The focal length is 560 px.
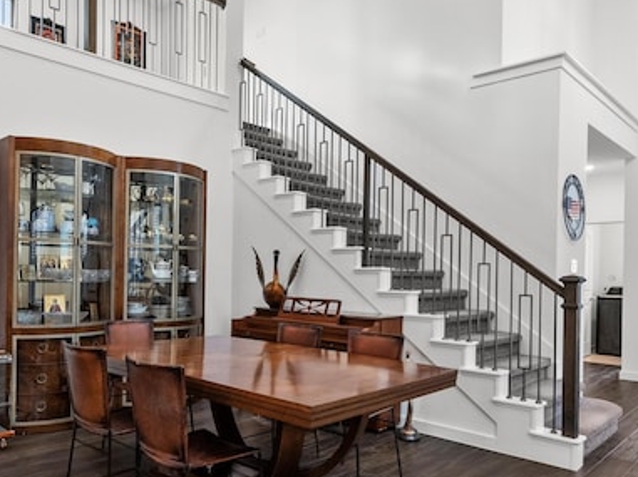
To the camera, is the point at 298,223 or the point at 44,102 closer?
the point at 44,102

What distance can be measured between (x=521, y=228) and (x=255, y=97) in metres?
3.75

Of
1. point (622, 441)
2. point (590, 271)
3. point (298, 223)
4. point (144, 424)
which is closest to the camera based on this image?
point (144, 424)

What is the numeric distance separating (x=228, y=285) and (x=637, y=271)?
514 cm

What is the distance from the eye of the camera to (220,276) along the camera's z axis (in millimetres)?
5894

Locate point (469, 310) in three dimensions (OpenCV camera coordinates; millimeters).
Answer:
(1483, 726, 5652)

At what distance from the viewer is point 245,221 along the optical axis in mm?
6090

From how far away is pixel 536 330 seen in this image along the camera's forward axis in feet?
17.8

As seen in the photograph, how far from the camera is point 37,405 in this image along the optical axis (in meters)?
4.06

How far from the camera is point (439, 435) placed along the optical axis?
4.37 meters

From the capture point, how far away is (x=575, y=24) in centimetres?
743

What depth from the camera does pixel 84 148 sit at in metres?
4.44

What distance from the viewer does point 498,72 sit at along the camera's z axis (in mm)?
5830

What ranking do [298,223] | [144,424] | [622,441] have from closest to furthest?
1. [144,424]
2. [622,441]
3. [298,223]

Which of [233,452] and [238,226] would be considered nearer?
[233,452]

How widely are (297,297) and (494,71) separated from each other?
2.99 meters

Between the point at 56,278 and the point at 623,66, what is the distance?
23.8ft

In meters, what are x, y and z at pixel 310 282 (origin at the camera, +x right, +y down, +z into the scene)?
(-0.09, 0.43, 5.43)

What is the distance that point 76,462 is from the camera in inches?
138

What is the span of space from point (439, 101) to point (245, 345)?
12.8ft

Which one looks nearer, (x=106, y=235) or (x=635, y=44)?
(x=106, y=235)

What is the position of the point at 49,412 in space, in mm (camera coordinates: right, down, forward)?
(-2064, 1333, 4095)

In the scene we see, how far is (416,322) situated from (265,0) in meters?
6.09
